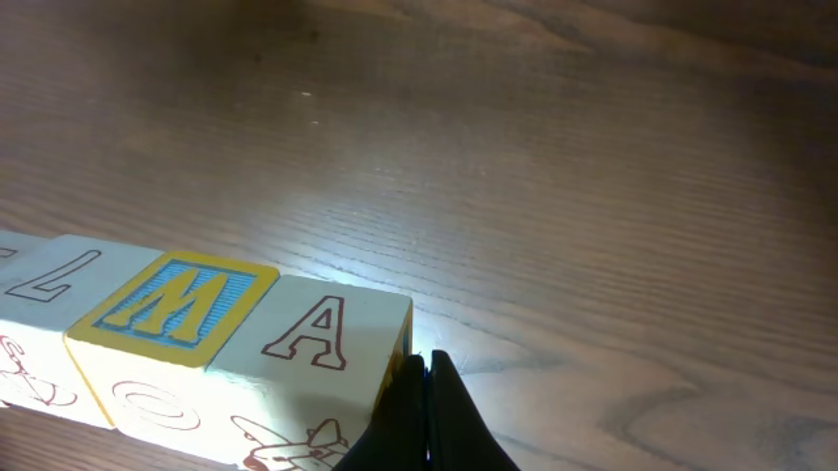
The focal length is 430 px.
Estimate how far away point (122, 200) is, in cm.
28.1
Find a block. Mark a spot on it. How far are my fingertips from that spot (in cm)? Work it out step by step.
Where the fingertips would meet: at (414, 389), depth ≈ 9.5 cm
Block: at (147, 340), depth ≈ 8.8 cm
Forward = object depth − fingertip depth = 8.8 − 9.5 = -0.7 cm
Right of the fingertips ≈ -5.6 cm
Down from the fingertips ≈ -1.2 cm
Distance = √(forward² + right² + down²) = √((-0.7)² + (-5.6)² + (-1.2)²) = 5.8 cm
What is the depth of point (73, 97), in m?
0.276
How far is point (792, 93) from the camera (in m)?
0.229
